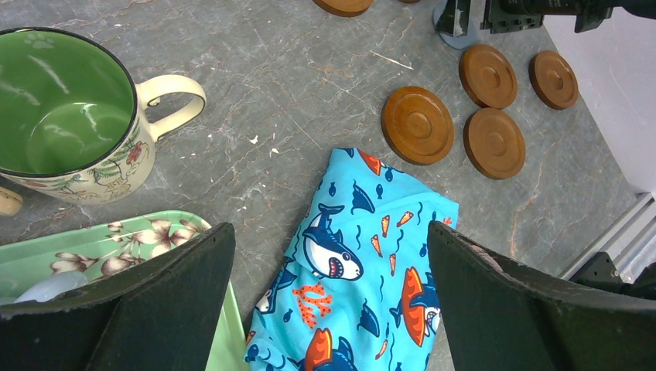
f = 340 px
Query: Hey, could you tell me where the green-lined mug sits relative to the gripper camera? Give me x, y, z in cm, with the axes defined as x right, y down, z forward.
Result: (-22.9, -4.6, 30.0)
